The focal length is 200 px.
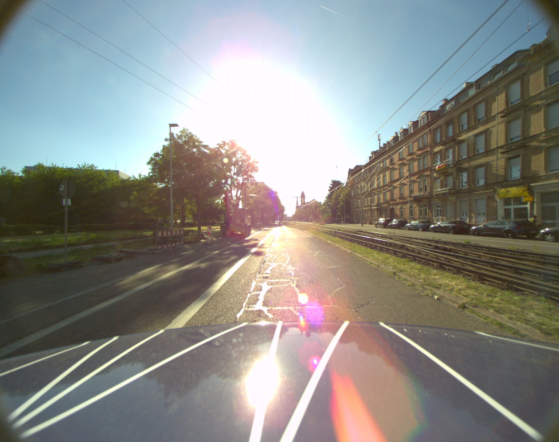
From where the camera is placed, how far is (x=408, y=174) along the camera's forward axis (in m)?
34.7

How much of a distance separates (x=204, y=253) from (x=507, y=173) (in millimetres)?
28755

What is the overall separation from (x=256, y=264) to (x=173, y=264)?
354cm

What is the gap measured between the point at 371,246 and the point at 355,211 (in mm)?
54233

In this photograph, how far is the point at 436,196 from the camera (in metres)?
27.3

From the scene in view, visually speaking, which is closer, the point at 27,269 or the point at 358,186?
the point at 27,269

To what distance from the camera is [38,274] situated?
6.16 metres

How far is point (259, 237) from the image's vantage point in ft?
69.8

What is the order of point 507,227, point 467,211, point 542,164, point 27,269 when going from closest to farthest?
point 27,269 → point 507,227 → point 542,164 → point 467,211

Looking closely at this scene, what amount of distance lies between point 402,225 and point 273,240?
2356 cm

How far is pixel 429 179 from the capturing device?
97.8 ft

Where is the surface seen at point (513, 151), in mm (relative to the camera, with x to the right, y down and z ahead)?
(22226, -6826, 18728)

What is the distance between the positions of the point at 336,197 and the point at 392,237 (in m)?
63.9

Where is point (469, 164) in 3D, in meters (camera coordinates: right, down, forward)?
(22.49, -6.94, 23.39)

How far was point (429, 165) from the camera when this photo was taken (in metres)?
29.8

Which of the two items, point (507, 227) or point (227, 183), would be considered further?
point (227, 183)

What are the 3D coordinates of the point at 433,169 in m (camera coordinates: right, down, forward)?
(22.54, -7.82, 28.96)

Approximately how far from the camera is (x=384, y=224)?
3450cm

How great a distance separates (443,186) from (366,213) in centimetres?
2548

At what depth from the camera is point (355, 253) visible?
842cm

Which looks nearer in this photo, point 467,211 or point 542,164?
point 542,164

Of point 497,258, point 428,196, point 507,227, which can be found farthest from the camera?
point 428,196

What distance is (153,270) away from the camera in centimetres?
724
